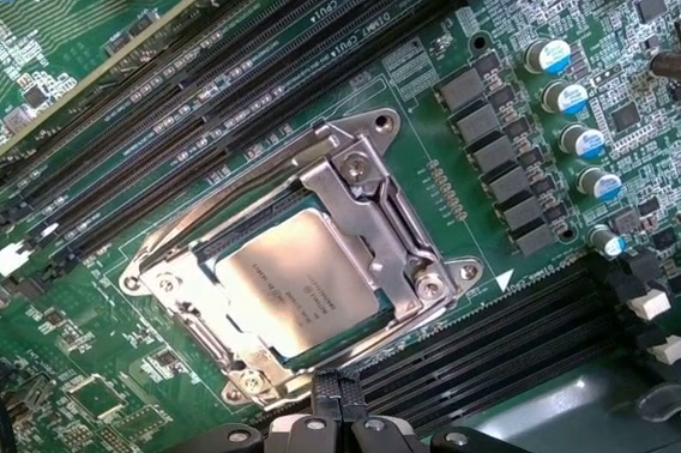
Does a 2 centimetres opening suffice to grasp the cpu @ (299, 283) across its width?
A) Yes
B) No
B

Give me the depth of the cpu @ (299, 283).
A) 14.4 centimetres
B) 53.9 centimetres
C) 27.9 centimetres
A

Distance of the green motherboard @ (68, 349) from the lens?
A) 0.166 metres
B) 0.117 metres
A

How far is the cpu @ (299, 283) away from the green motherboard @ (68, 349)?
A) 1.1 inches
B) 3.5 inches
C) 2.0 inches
B

